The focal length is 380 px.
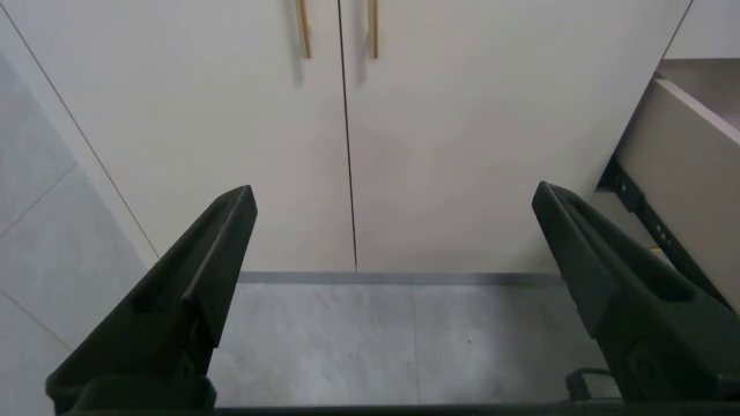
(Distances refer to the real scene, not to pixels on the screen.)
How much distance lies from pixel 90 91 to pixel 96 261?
0.975 feet

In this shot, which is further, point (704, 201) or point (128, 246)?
point (128, 246)

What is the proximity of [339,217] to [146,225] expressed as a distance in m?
0.361

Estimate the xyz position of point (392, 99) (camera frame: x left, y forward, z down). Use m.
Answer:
(-0.033, 0.528, -0.156)

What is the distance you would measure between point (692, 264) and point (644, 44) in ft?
0.921

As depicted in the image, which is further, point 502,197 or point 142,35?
point 502,197

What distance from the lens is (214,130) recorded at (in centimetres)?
55.9

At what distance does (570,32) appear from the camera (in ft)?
1.514

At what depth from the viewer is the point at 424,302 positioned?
0.882 m

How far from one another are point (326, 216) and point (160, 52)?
0.354 meters

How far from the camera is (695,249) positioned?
18.09 inches

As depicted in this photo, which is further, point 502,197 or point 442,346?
point 442,346

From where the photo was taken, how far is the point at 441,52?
0.481 meters

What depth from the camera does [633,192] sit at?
0.564 m

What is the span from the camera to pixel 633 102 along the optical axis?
1.723 ft

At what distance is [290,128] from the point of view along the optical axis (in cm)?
55.9

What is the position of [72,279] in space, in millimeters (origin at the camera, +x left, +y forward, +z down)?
(473, 596, 108)

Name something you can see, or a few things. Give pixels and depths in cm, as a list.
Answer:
- closed cabinet doors (346, 116): 54.7 cm
